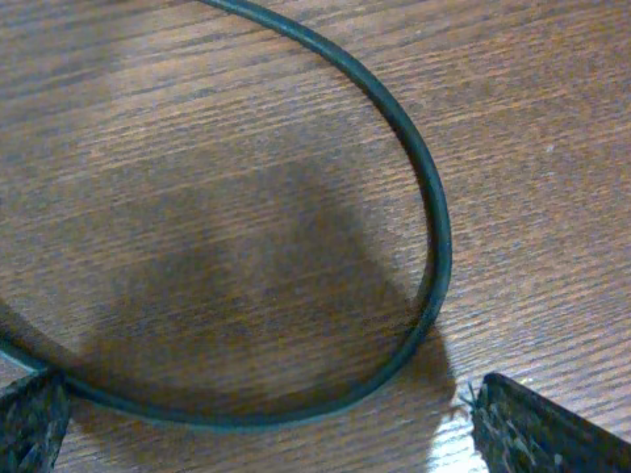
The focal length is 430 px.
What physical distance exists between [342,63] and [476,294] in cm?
6.9

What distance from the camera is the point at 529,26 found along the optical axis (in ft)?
0.41

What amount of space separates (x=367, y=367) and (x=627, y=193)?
0.09 meters

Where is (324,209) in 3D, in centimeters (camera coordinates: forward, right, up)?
(10.8, 0.2, 0.7)

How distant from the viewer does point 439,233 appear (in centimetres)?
11.1

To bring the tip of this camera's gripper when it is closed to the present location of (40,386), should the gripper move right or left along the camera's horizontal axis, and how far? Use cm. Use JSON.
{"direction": "left", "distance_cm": 4.5}

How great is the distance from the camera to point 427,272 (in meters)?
0.11

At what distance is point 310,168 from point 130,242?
48mm

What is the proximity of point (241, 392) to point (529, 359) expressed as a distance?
72 millimetres

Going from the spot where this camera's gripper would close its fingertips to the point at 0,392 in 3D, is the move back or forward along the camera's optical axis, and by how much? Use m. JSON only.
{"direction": "back", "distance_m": 0.023}

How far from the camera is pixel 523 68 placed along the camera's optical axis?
12.2 centimetres

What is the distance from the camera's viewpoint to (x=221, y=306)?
101mm

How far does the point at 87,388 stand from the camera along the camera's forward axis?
94mm

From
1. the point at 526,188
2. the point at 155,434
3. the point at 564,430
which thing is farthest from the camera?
the point at 526,188

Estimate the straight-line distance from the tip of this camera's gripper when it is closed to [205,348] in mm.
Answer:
19

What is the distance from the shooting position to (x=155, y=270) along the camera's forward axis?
3.92 inches

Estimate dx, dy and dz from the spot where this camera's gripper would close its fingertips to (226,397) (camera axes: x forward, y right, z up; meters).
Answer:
(0.005, -0.012, -0.003)

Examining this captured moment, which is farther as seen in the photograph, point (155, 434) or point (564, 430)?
point (155, 434)

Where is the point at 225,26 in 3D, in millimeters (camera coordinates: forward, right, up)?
(110, -24, 55)

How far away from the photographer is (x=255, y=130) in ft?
0.35

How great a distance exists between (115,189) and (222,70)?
0.135ft

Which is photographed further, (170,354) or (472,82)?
(472,82)

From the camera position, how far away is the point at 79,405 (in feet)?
0.31

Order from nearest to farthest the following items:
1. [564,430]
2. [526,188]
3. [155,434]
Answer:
[564,430] → [155,434] → [526,188]

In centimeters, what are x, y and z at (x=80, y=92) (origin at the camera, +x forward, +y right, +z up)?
(10.2, -5.9, 3.6)

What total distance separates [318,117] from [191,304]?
0.06 meters
